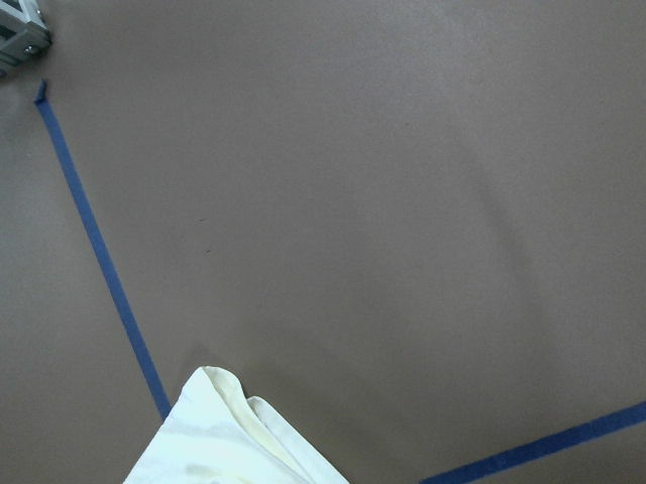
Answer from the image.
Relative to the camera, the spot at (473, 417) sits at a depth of 27 centimeters.
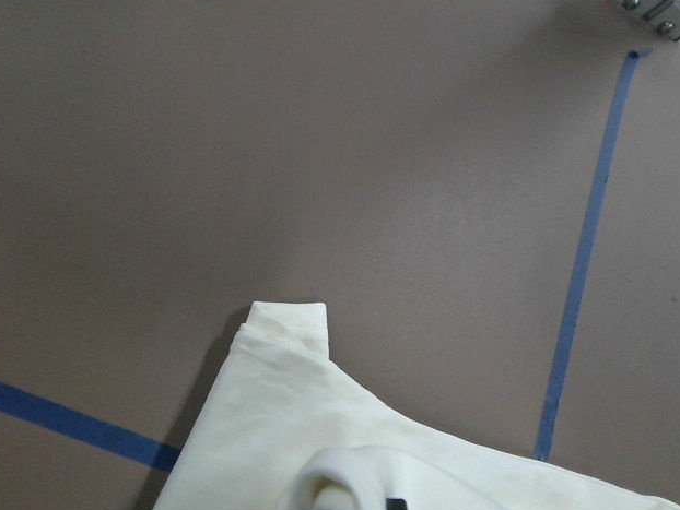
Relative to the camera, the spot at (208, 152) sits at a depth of 25 centimeters.
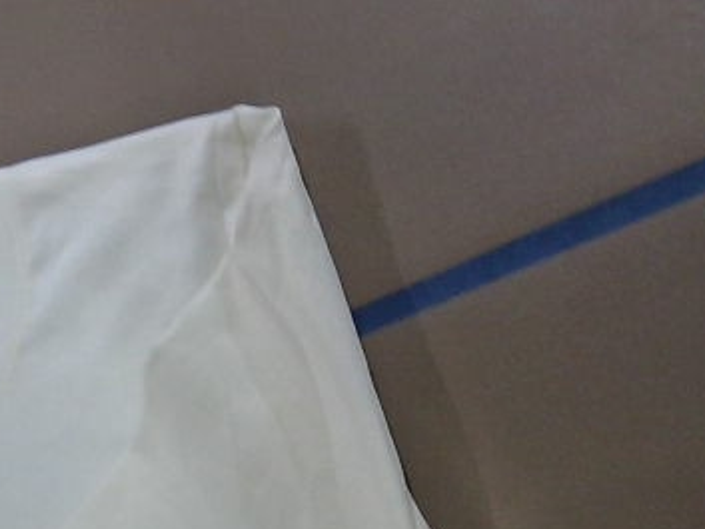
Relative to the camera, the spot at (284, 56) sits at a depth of 35 centimeters.
